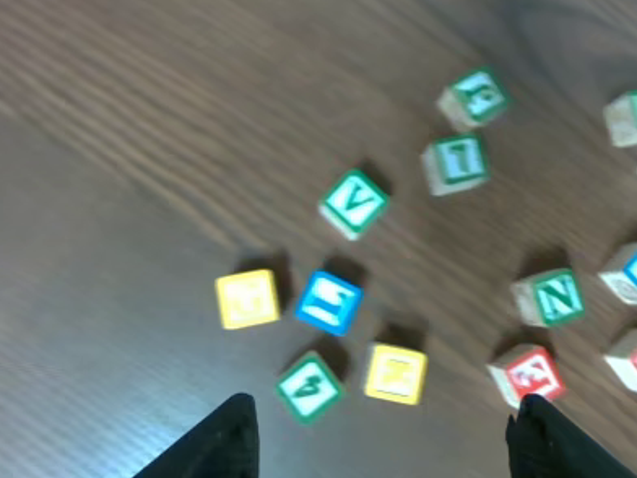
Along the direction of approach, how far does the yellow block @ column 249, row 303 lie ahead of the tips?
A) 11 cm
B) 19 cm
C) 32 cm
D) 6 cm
B
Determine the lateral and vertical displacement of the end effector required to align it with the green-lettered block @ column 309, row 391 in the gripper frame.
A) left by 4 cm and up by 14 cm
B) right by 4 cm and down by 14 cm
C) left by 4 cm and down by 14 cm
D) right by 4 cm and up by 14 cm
C
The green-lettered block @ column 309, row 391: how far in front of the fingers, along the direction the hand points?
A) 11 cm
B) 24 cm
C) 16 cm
C
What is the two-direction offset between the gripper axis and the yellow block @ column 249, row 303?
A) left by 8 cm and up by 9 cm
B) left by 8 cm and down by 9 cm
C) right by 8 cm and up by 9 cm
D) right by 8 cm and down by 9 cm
B
